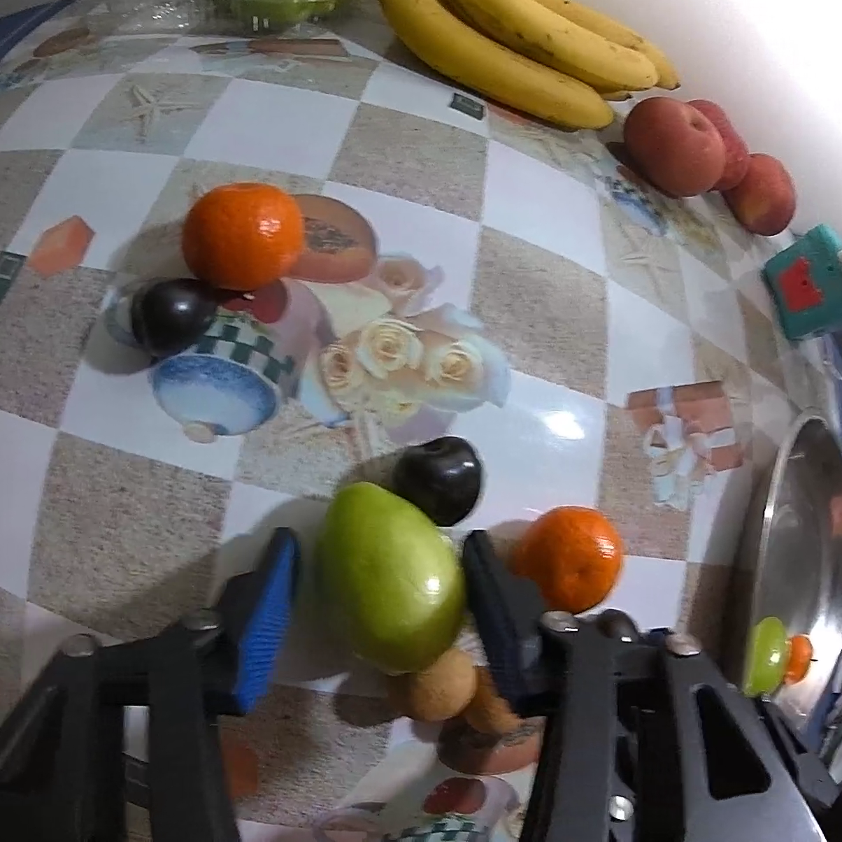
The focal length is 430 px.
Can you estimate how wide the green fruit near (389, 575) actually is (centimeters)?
Around 3.5 centimeters, I'd say.
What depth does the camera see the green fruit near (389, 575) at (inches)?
3.8 inches or so.
